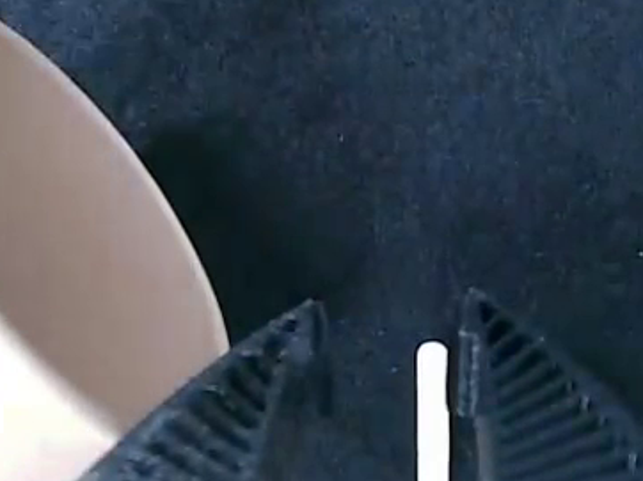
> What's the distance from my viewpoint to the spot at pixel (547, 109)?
about 0.151 m
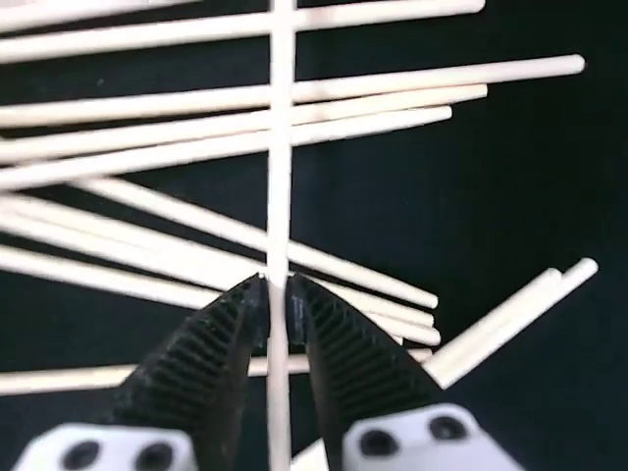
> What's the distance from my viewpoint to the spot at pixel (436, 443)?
about 0.075 m
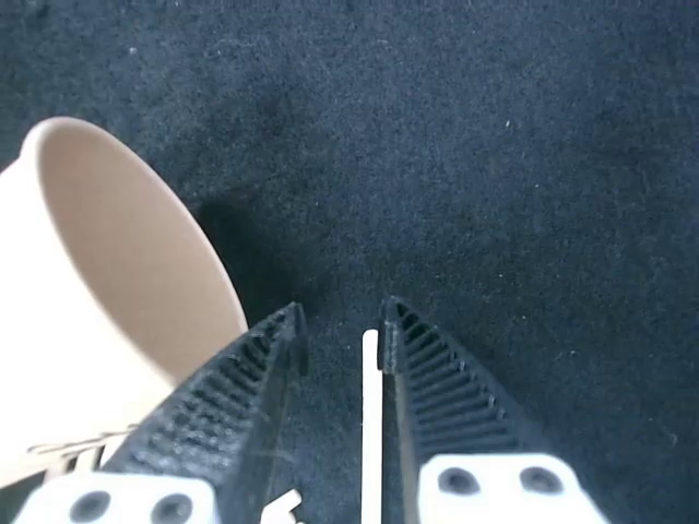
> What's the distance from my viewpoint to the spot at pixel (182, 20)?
about 0.161 m
